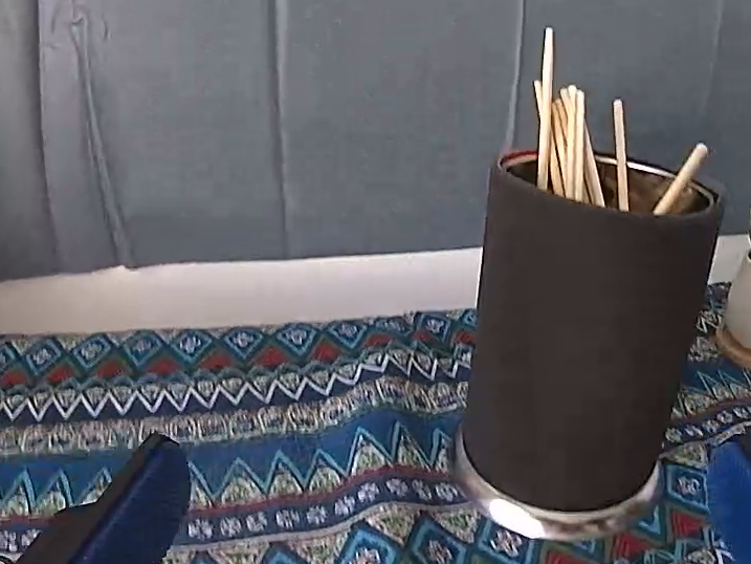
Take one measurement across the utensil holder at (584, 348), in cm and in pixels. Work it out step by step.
Actual span ≈ 9.7 cm
Edges: (477, 334), (683, 370)
Span in the image = √((683 − 477)² + (370 − 334)²) = 209 px
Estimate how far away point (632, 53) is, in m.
0.558
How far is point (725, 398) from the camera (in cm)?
40.3
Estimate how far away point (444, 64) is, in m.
0.520
